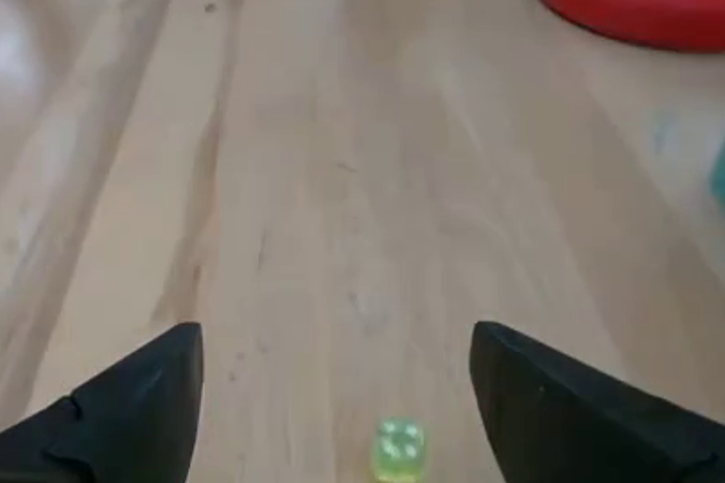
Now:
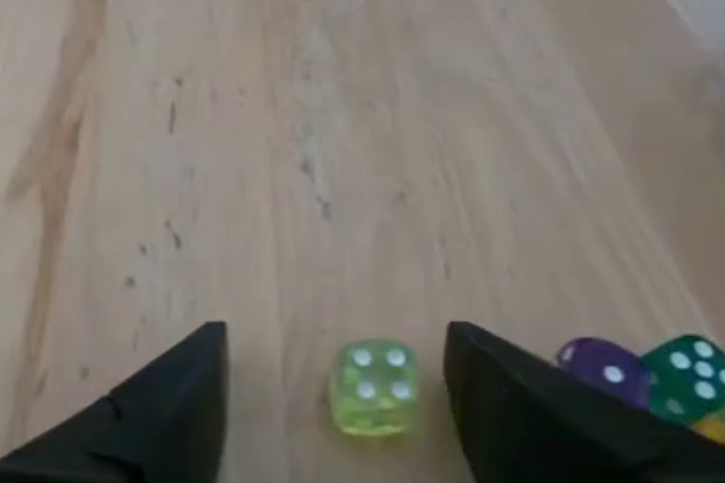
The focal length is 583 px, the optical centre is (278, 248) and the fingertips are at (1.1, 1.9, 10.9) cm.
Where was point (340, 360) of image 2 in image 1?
[374, 431]
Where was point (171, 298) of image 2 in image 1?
[259, 390]
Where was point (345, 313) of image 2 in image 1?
[378, 399]
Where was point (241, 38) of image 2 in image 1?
[308, 203]
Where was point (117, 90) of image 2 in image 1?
[223, 244]
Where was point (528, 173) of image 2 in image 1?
[515, 300]
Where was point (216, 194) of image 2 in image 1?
[289, 318]
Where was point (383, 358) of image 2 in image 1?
[403, 428]
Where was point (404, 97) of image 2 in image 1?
[426, 244]
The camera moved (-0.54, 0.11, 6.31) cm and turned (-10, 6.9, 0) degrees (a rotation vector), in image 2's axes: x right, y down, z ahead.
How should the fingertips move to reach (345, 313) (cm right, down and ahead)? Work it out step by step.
In image 1: (378, 399)
Lens distortion: small
Without the rotation = (378, 399) rotated by (10, -6.9, 0) degrees = (305, 293)
Disparity in x = 305 - 345 = -40 px
Pixels from centre = 305 - 278 = 27 px
Depth = (focal length * move right - pixels from centre * move ahead) / disparity = (583 * (-0.54) - 27 * 6.31) / (-40) = (-314.82 - 170.37) / (-40) = -485.19 / (-40) = 12.1 cm
Right of the camera = (x - centre x) * depth / focal length = (345 - 278) * 12.1 / 583 = 1.4 cm
Down from the camera = (y - centre y) * depth / focal length = (313 - 248) * 12.1 / 583 = 1.3 cm
From the fingertips = (right, down, depth) - fingertips = (1.4, 1.3, 12.1) - (1.1, 1.9, 10.9) = (0.3, -0.6, 1.2) cm
Would the fingertips close on that exact spot? maybe
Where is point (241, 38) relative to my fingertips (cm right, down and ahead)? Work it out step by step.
In image 1: (308, 203)
Lens distortion: small
Without the rotation = (308, 203) rotated by (10, -6.9, 0) degrees = (237, 98)
Disparity in y = 98 - 38 = 60 px
Pixels from centre = 98 - 248 = -150 px
Depth = (focal length * move down - pixels from centre * move ahead) / disparity = (583 * 0.11 - (-150) * 6.31) / 60 = (64.13 - (-946.5)) / 60 = 1010.63 / 60 = 16.8 cm
Right of the camera = (x - centre x) * depth / focal length = (241 - 278) * 16.8 / 583 = -1.1 cm
Down from the camera = (y - centre y) * depth / focal length = (38 - 248) * 16.8 / 583 = -6.1 cm
From the fingertips = (right, down, depth) - fingertips = (-1.1, -6.1, 16.8) - (1.1, 1.9, 10.9) = (-2.2, -8.0, 5.9) cm
Would the fingertips close on that exact spot? no
